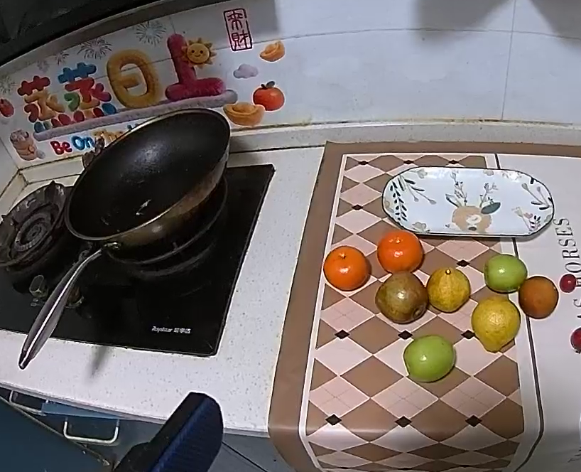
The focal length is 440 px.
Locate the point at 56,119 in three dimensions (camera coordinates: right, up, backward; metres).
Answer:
(-0.601, 0.290, -0.954)

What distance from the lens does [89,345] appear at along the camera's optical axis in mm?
664

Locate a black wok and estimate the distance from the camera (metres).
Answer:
(149, 180), 0.803 metres

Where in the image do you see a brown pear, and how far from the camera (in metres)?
[400,296], 0.531 metres

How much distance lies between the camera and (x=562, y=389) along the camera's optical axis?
0.435 m

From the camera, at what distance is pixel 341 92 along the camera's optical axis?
0.792 m

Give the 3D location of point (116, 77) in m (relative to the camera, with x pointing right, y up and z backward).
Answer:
(-0.391, 0.336, -0.845)

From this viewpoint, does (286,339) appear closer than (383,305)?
No

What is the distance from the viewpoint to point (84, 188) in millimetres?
738

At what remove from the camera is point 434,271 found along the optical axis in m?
0.607

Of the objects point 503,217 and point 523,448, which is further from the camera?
point 503,217

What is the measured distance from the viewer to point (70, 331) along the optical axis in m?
0.691

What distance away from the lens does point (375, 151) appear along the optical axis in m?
0.828

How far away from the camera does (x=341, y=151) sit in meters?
0.848

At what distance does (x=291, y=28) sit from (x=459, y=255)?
0.483 metres

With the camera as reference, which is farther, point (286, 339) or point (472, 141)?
point (472, 141)

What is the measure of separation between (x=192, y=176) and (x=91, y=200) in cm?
19.7

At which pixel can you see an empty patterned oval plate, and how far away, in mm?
[467,200], 678 mm

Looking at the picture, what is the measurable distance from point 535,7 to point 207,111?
593 millimetres

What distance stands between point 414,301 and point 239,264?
11.57 inches
